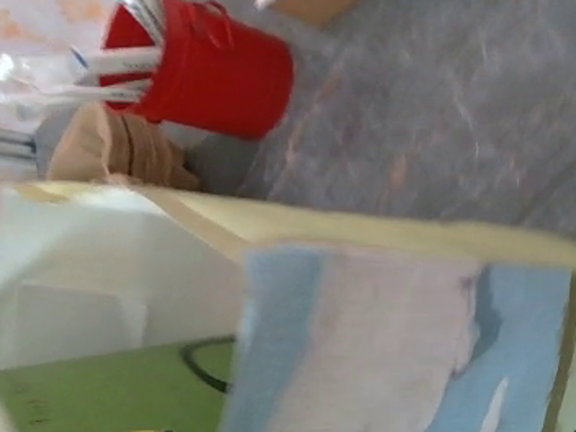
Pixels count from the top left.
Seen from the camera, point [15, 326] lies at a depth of 8 in.
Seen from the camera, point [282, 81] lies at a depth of 20 in.
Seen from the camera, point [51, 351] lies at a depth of 8 in.
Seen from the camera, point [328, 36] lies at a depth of 19 in.
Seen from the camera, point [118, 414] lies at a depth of 6 in.
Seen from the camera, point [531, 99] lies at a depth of 14 in.
